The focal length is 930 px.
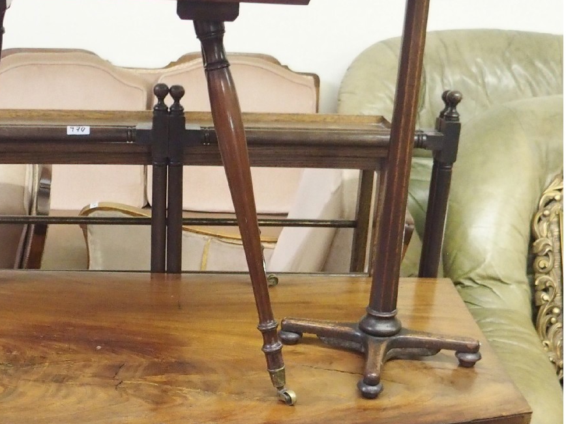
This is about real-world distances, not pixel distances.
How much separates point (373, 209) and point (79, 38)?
1.75m

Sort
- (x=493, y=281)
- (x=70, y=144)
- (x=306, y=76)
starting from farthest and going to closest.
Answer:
(x=306, y=76) → (x=493, y=281) → (x=70, y=144)

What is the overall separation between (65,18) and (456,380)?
7.59 feet

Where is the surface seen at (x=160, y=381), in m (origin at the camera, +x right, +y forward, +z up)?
(-0.18, 1.34, -0.25)

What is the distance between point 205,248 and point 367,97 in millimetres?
1008

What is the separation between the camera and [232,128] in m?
1.27

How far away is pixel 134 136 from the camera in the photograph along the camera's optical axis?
1.77m

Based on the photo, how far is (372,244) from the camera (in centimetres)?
194

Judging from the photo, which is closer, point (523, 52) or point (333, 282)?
point (333, 282)

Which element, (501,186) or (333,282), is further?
(501,186)

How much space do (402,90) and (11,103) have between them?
2.06 meters

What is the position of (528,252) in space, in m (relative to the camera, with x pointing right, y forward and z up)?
(0.63, 2.48, -0.11)

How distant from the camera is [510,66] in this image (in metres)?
3.30

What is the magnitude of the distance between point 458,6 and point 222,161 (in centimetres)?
225

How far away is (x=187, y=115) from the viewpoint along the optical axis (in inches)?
73.9

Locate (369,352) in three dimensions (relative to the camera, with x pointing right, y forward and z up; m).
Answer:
(0.13, 1.41, -0.21)

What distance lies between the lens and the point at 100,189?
3192mm

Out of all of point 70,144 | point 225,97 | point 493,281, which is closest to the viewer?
point 225,97

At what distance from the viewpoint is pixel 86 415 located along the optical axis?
4.07ft

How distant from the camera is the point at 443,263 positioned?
2539mm

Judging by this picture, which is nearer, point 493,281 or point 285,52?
point 493,281

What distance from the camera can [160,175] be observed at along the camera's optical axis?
1.79 m

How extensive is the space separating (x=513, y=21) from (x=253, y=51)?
94 cm
